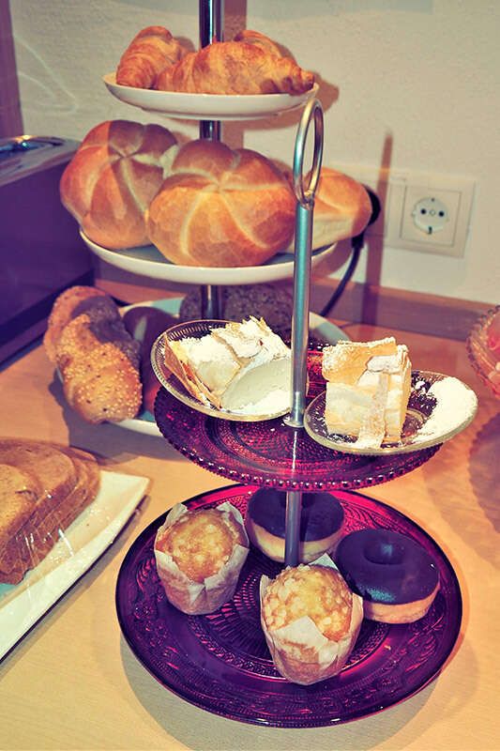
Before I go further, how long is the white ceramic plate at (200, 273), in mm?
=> 216
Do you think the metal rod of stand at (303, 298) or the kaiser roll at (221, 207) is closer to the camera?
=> metal rod of stand
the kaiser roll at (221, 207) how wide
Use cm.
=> 11.2
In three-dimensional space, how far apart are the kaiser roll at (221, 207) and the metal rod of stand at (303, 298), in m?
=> 0.245
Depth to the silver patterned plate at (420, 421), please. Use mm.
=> 837
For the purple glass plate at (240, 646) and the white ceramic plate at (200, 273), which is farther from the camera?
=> white ceramic plate
